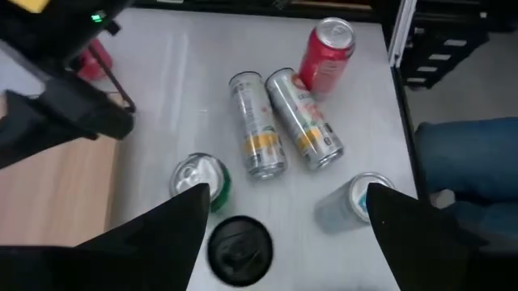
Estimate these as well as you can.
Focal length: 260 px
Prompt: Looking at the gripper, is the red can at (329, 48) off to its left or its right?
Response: right

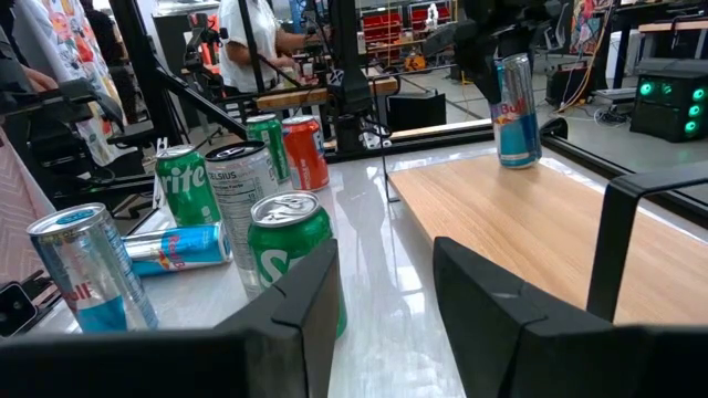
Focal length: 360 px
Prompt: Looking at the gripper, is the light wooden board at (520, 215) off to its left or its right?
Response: right

